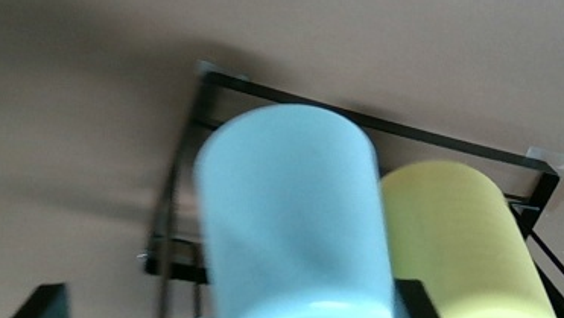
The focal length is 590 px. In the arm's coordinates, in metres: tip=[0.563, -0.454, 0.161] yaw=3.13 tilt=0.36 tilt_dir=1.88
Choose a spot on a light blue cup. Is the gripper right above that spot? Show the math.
Light blue cup: pixel (289, 251)
Spot straight below the gripper: (222, 168)
Error right in the picture: about 0.019 m
Error up in the picture: about -0.009 m
Picture right, in the arm's axes = (cos(yaw), sin(yaw)) = (cos(3.13), sin(3.13)) = (-1.000, 0.012)
Picture up, in the arm's axes = (-sin(yaw), cos(yaw)) = (-0.012, -1.000)
Move = error right * picture right + error up * picture up = 0.019 * (-1.000, 0.012) + (-0.009) * (-0.012, -1.000) = (-0.019, 0.009) m
Goal = tip + move = (0.563, -0.454) + (-0.019, 0.009) = (0.544, -0.445) m
Length of the move = sqrt((-0.019)^2 + 0.009^2) = 0.021 m
Lined up (within 0.02 m)? 0.021 >= 0.02, so no
